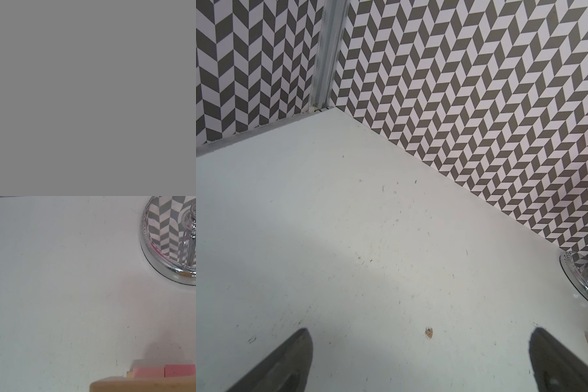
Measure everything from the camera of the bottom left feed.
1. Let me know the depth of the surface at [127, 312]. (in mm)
The camera sees the surface at [127, 312] at a depth of 212 mm.
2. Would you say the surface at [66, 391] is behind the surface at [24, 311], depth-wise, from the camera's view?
No
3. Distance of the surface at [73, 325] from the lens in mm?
The distance between the lens and the surface at [73, 325] is 229 mm.
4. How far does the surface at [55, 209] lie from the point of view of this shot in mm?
Seen from the camera, the surface at [55, 209] lies at a depth of 322 mm.
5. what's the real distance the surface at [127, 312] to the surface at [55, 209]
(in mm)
Straight-line distance, the surface at [127, 312] to the surface at [55, 209]: 204 mm.
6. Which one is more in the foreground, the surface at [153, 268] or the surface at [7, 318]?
Out of the surface at [153, 268] and the surface at [7, 318], closest to the camera is the surface at [153, 268].
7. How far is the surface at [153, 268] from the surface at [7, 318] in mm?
As the crow flies, the surface at [153, 268] to the surface at [7, 318] is 191 mm.
